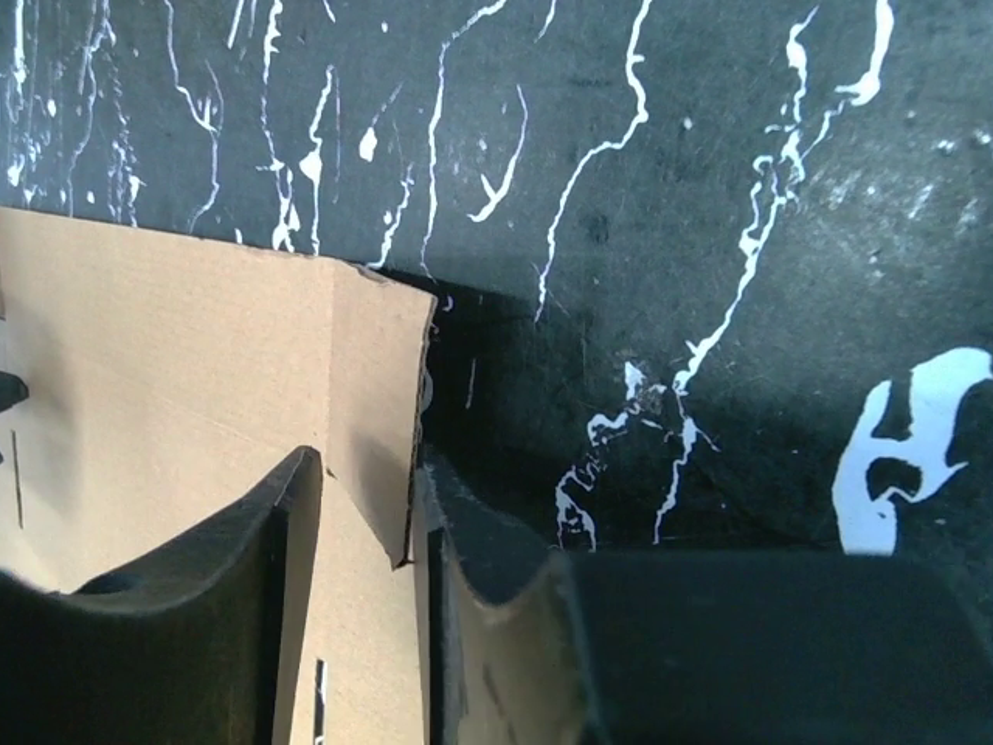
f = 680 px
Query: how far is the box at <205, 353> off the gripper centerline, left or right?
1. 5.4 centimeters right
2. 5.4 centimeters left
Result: 2. 5.4 centimeters left
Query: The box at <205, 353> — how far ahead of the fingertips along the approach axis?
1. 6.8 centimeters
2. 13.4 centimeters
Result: 1. 6.8 centimeters
